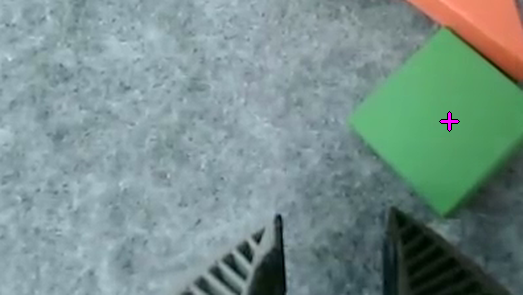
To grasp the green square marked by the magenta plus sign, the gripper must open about 0.03 m.
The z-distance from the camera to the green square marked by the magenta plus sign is 0.14 m.
